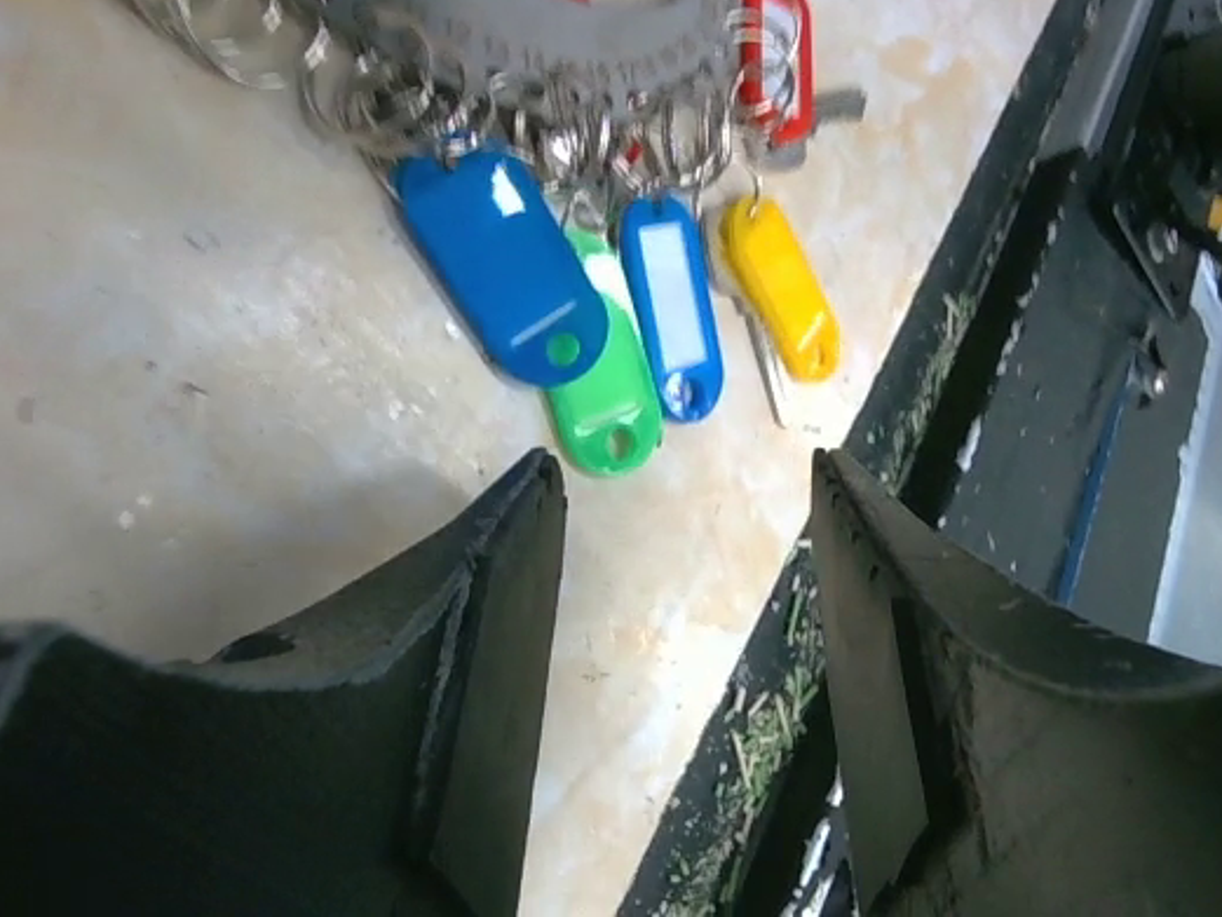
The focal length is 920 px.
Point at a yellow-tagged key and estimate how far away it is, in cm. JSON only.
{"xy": [777, 282], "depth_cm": 21.1}
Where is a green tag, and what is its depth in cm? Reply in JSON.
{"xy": [606, 413], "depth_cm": 17.6}
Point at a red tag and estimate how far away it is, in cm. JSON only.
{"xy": [777, 8], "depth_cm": 23.1}
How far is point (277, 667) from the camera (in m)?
0.064
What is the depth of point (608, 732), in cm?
17.3
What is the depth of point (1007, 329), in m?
0.289
